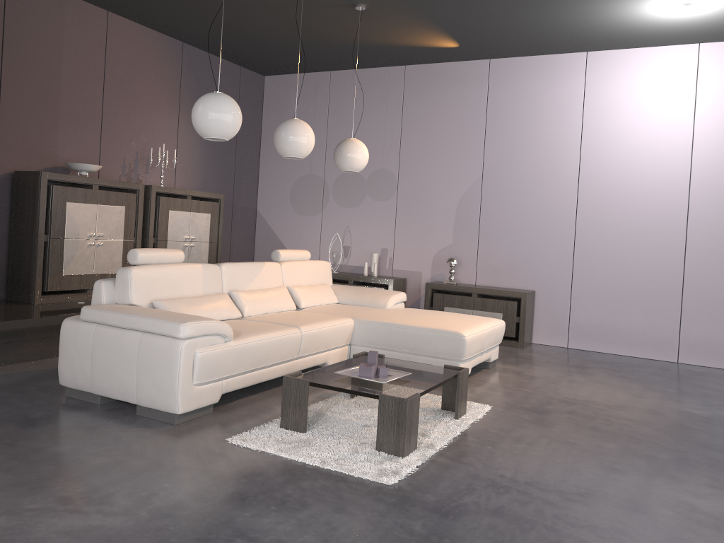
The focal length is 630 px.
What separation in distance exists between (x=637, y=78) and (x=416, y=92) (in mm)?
2327

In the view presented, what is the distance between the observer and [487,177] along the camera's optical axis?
6.77 m

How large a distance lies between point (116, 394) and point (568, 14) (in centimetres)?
456

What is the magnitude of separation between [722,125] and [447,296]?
3.02 m

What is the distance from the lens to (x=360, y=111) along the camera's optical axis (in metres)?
7.50

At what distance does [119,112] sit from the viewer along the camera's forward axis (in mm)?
6159

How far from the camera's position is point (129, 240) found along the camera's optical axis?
5.84 m

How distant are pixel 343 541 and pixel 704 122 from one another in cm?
536

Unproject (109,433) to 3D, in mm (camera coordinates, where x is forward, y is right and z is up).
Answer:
(3024, -1221, -930)

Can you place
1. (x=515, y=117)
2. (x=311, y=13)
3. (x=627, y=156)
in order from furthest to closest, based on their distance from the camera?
(x=515, y=117) > (x=627, y=156) > (x=311, y=13)

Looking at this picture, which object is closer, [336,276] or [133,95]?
[133,95]

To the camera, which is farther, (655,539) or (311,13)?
(311,13)

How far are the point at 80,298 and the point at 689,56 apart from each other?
235 inches

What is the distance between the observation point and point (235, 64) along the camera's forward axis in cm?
764

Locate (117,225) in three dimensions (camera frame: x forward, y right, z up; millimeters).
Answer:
(5709, -2227, 134)

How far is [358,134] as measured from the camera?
7506 mm

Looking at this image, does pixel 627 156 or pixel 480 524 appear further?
pixel 627 156

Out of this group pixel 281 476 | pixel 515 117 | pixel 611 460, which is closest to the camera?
pixel 281 476

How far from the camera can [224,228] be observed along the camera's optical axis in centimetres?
765

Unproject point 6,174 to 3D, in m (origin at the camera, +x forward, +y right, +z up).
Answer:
(5.18, -2.94, 0.55)

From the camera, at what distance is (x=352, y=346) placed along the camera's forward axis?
15.6ft

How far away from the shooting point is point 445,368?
369 cm

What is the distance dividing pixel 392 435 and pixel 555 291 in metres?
3.96
